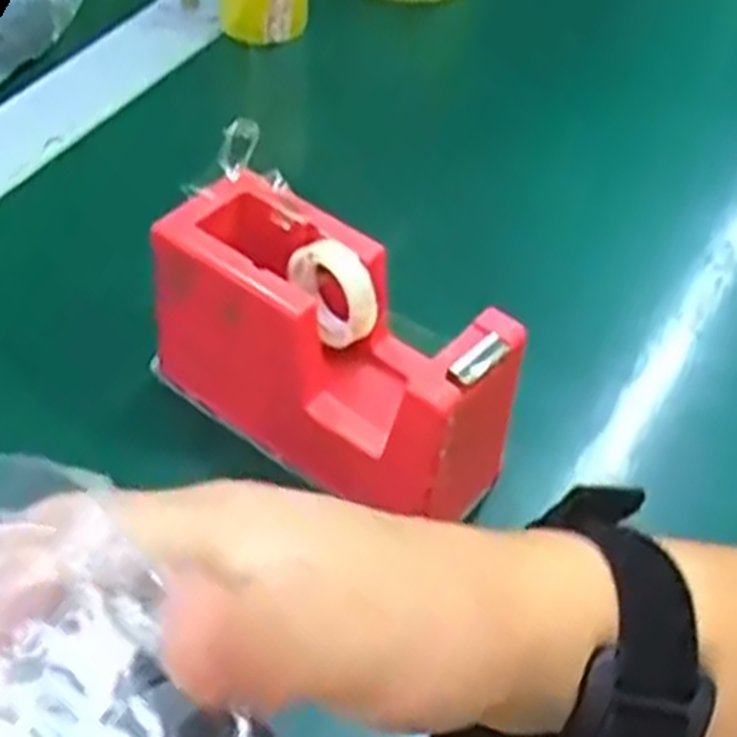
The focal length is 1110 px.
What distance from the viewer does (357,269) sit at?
375 millimetres

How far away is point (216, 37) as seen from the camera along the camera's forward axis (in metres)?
0.611

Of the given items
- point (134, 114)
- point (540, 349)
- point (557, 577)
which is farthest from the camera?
point (540, 349)

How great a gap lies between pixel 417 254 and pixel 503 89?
0.361 metres

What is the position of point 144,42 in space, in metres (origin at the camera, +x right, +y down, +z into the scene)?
(-0.126, -0.184, 0.614)

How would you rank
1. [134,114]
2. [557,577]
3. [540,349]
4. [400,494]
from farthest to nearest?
1. [540,349]
2. [134,114]
3. [400,494]
4. [557,577]

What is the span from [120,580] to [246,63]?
1.555ft

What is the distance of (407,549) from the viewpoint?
0.742 ft

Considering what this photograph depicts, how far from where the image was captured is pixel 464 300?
1945 mm

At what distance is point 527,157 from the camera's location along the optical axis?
1.681 m

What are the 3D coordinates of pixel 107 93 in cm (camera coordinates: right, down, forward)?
(-13.8, -14.6, 57.9)

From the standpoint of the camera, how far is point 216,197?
1.277 ft

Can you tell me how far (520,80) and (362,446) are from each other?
1.314 metres

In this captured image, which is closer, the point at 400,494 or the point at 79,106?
the point at 400,494

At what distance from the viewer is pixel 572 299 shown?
6.004 ft

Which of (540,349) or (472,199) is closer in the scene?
(472,199)

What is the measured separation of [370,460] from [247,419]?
0.056m

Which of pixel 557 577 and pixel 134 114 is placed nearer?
pixel 557 577

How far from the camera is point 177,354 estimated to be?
0.412 m

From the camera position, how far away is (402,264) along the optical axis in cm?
191.3

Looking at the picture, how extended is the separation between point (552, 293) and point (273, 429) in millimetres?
1481

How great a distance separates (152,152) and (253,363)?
0.236 meters

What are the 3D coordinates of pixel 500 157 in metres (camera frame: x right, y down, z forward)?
(0.195, -0.313, 1.657)
